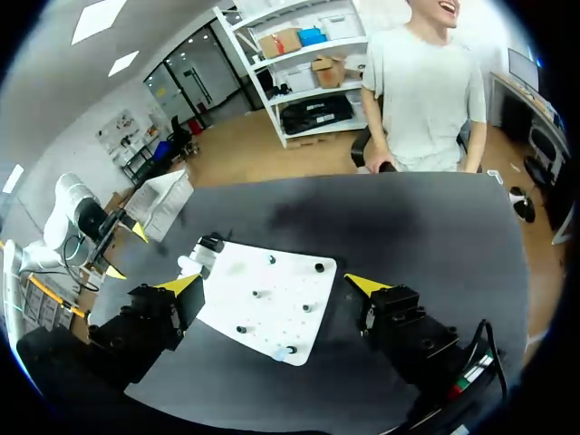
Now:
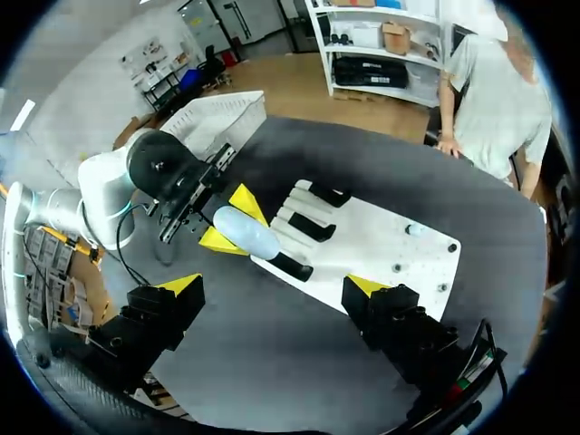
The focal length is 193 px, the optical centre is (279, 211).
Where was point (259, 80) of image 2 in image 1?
[223, 144]
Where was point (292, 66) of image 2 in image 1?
[251, 125]
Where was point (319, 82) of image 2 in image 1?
[274, 136]
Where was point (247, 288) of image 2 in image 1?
hidden
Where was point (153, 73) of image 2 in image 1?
[127, 148]
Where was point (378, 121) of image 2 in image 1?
[330, 160]
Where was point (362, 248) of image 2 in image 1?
[233, 281]
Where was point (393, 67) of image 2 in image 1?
[334, 101]
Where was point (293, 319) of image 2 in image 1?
[193, 337]
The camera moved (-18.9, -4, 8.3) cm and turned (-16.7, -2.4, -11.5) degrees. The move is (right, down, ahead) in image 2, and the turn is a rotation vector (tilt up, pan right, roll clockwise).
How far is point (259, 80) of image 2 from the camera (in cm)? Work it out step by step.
Same point in image 1: (223, 144)
Lens distortion: too large to triangulate
Depth by eye ≈ 241.9 cm
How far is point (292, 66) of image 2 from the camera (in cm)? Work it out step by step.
Same point in image 1: (251, 125)
Lens distortion: too large to triangulate
Depth by eye ≈ 242.5 cm
